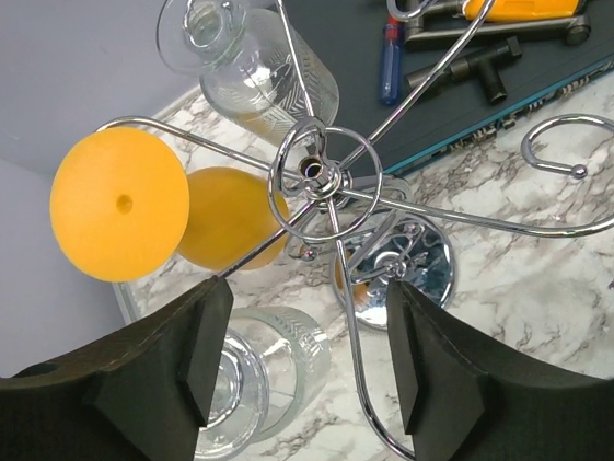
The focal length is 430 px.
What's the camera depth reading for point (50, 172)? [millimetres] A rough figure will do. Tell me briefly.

Its depth is about 667 millimetres.

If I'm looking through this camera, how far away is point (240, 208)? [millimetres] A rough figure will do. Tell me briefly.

I'd estimate 279 millimetres.

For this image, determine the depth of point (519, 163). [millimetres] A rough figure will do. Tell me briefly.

Maybe 487 millimetres.

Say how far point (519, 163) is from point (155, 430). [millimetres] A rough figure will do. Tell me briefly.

Best guess: 502 millimetres.

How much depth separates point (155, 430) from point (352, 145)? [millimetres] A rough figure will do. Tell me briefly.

419 millimetres more distance.

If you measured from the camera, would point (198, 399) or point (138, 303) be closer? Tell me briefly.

Point (198, 399) is closer to the camera.

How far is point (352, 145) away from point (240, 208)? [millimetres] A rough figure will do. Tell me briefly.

Best guess: 260 millimetres.

